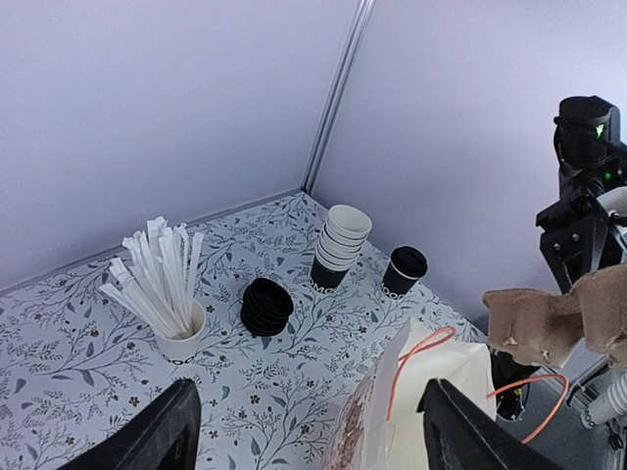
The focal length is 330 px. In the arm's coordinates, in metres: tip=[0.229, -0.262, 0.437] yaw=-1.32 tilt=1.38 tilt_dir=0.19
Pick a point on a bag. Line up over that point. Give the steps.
Bag: pixel (449, 361)
Where the gripper would land: below the picture
Offset right in the picture ≈ 0.237 m
Offset up in the picture ≈ 0.151 m
Picture right, in the arm's axes = (cos(yaw), sin(yaw)) = (cos(-1.32), sin(-1.32)) = (0.248, -0.969)
Picture up, in the arm's axes = (-sin(yaw), cos(yaw)) = (0.969, 0.248)
Move = offset right × picture right + offset up × picture up = 0.237 × (0.248, -0.969) + 0.151 × (0.969, 0.248) = (0.205, -0.192) m
Target = tip + move = (0.229, -0.262) + (0.205, -0.192) = (0.434, -0.454) m
Distance to move = √(0.205² + (-0.192)²) = 0.281 m
Lined up to begin with (within 0.02 m)? 0.281 ≥ 0.02, so no
